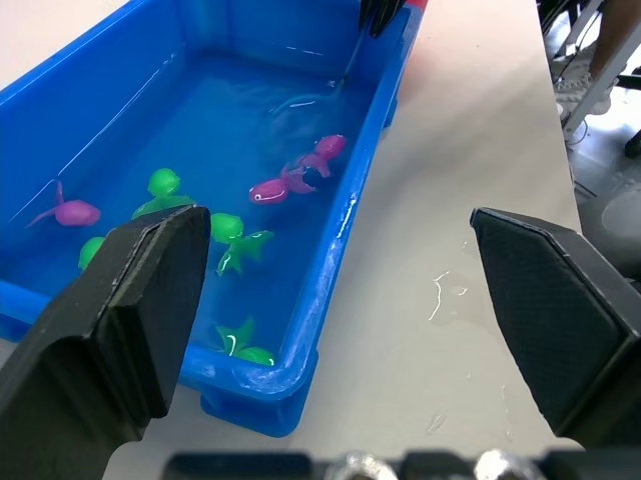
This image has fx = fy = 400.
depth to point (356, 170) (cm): 20
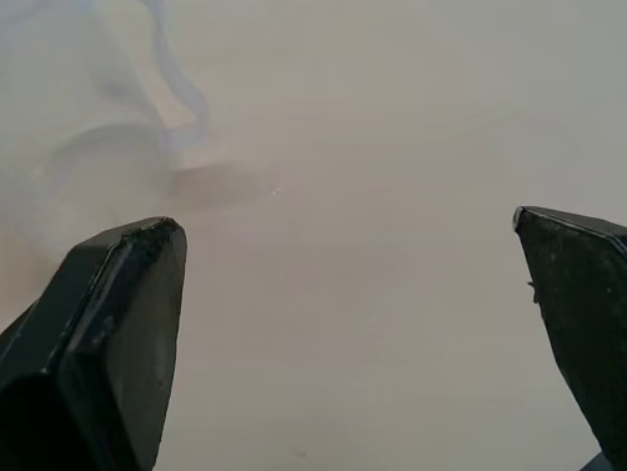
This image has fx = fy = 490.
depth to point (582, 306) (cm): 8
